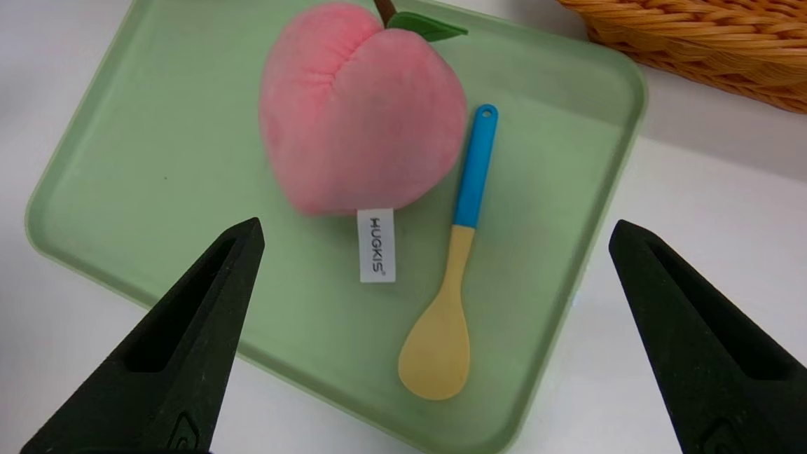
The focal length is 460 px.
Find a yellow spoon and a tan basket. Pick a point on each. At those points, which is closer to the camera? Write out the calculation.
Yellow spoon: pixel (434, 358), depth ~ 27.1 cm
Tan basket: pixel (754, 47), depth ~ 19.5 cm
Compare the depths: 19.5 < 27.1
Closer to the camera: tan basket
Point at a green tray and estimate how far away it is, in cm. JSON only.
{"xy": [157, 176], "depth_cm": 33.5}
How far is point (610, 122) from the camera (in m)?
0.284
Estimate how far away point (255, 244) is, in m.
0.114
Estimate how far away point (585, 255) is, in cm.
27.1
